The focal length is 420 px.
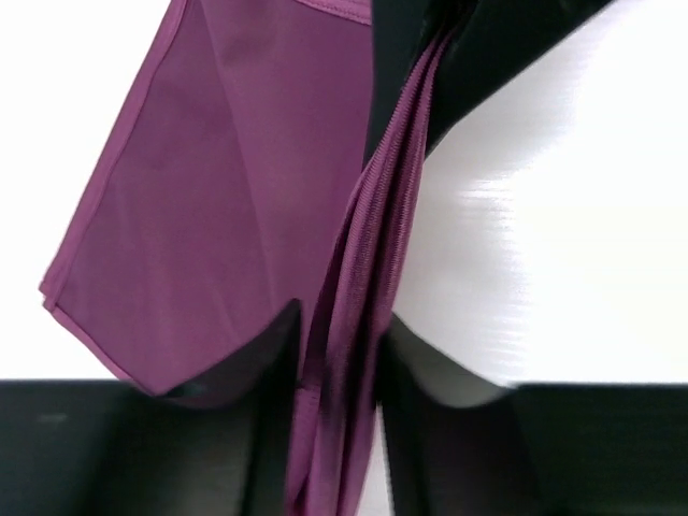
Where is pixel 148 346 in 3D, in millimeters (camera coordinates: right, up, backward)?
(-115, -51, -246)

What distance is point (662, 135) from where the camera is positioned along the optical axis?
6.63 inches

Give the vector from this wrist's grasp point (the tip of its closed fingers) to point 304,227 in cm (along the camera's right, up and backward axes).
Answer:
(-1.7, 3.5, -6.0)

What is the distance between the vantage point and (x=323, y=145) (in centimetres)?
20.4

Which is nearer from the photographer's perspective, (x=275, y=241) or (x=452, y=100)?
(x=452, y=100)

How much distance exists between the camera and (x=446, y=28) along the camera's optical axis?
0.076 meters

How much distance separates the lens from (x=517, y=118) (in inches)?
7.24

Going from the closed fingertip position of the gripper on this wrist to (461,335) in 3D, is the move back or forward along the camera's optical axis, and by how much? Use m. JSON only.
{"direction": "forward", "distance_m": 0.047}

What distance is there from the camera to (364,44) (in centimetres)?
19.4

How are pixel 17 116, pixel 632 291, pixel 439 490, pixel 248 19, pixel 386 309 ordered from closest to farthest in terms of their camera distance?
pixel 439 490, pixel 386 309, pixel 632 291, pixel 248 19, pixel 17 116

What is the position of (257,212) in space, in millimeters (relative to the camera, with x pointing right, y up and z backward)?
(-45, 25, -218)

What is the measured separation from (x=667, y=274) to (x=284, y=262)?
16.8 cm

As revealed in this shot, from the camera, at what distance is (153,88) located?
23.4cm

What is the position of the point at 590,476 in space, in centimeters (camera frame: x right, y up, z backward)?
(1.8, -1.6, -3.1)

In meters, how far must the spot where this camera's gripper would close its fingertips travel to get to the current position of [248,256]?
0.088

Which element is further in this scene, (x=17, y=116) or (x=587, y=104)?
(x=17, y=116)

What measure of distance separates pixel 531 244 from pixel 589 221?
25 millimetres

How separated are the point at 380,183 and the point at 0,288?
0.306m

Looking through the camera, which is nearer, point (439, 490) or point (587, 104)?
point (439, 490)

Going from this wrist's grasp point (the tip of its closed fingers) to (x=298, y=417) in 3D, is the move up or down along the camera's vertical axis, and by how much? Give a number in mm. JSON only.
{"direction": "down", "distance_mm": 27}

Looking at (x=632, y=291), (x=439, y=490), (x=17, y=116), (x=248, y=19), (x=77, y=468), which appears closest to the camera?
(x=77, y=468)

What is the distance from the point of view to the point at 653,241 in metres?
0.172

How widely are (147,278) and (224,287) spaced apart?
0.051 m

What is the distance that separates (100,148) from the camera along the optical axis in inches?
9.95

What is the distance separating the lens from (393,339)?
0.107 m

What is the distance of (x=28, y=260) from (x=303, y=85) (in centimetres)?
22.0

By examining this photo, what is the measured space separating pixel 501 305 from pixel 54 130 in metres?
0.283
